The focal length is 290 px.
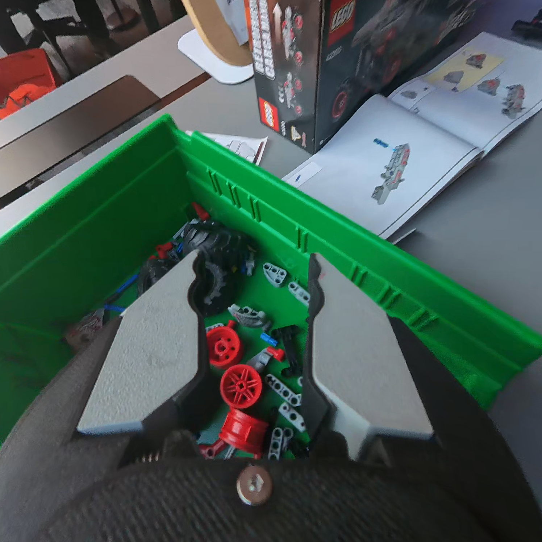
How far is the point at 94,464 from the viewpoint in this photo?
0.05 metres

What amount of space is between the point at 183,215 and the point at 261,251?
0.09 m

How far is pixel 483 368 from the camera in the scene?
16.9 cm

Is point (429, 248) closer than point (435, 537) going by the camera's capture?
No

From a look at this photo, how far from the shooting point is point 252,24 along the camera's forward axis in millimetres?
274

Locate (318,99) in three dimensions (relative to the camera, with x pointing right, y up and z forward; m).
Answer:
(0.042, 0.158, 0.279)

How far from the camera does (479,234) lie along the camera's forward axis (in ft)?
0.91

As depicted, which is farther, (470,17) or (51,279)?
(470,17)

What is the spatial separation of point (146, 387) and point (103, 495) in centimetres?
2.4

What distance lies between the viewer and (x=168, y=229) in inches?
11.48

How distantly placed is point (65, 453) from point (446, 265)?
0.954 feet

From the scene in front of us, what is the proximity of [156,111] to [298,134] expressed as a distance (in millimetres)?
213

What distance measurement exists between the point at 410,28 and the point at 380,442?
0.39 metres

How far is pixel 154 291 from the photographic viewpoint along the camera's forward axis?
101 millimetres

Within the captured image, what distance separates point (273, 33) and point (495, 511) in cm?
33.0

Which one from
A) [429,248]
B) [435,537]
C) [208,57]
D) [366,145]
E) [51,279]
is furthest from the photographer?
[208,57]

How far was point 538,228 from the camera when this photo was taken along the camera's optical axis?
0.902ft

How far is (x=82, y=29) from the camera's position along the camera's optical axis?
184.0cm

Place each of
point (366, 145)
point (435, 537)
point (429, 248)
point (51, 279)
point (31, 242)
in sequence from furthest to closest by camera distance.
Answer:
1. point (366, 145)
2. point (429, 248)
3. point (51, 279)
4. point (31, 242)
5. point (435, 537)

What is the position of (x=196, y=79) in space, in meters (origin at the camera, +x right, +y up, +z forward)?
(-0.109, 0.274, 0.424)

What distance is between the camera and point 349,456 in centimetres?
6.6

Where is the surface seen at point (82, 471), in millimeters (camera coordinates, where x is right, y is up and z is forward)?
(-36, -38, 52)

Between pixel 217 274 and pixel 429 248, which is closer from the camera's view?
pixel 217 274
